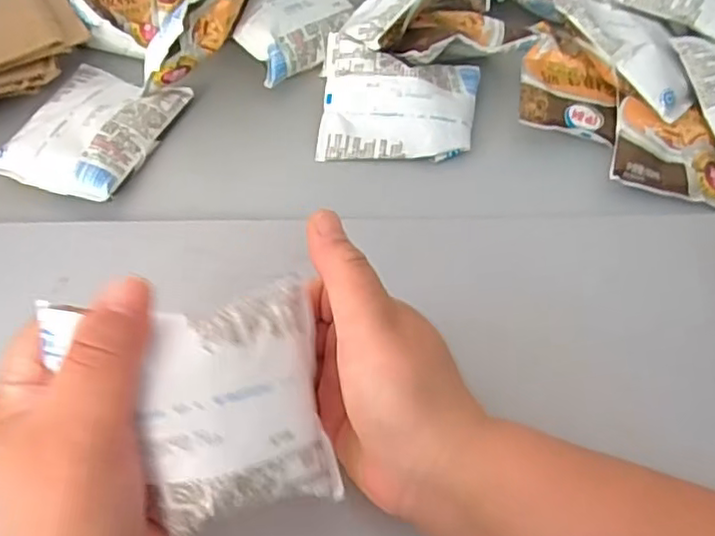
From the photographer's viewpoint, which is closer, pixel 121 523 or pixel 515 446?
pixel 121 523

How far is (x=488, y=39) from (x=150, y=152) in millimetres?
272

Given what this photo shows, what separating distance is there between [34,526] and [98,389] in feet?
0.166

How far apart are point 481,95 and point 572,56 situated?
0.268 ft

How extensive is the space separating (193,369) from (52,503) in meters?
0.063

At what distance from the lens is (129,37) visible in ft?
1.716

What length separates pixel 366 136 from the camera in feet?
1.575

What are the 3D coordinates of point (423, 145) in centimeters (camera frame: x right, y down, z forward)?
(4.8, -8.8, 47.2)

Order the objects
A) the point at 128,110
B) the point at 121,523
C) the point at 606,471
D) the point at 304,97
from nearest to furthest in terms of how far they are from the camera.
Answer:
the point at 121,523
the point at 606,471
the point at 128,110
the point at 304,97

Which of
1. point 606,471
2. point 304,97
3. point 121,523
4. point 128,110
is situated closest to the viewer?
point 121,523

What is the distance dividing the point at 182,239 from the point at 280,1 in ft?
0.725

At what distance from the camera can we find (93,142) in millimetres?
449

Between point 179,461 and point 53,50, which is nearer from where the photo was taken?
point 179,461

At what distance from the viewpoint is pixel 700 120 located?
0.473m

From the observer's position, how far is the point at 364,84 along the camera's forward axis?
480 mm

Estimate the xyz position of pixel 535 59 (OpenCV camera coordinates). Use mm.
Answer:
(140, -164, 512)

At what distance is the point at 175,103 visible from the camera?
0.495 metres

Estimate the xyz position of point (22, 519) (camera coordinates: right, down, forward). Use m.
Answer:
(-0.112, 0.084, 0.220)

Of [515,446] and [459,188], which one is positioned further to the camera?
[459,188]

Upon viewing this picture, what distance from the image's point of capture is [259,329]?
0.869ft

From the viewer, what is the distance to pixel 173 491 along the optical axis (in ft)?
0.803

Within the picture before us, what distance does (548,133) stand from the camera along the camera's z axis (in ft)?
1.575

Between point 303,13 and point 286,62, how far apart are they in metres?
0.045
